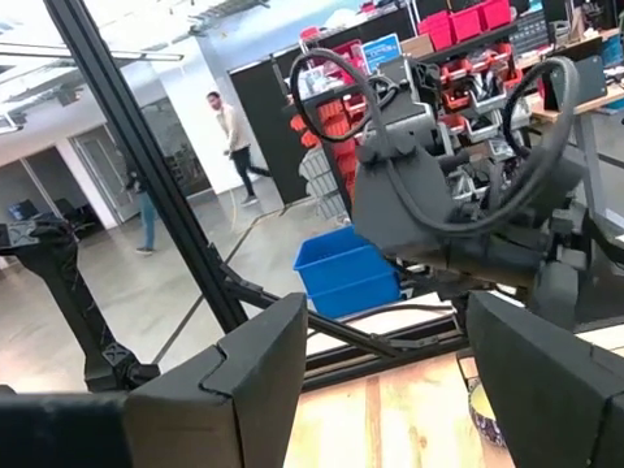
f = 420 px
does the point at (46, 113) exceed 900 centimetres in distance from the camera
no

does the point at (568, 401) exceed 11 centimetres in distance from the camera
no

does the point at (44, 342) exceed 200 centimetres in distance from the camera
yes

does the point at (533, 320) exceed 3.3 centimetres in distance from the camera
yes

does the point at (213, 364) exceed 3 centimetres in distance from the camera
yes

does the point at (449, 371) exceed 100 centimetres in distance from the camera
no

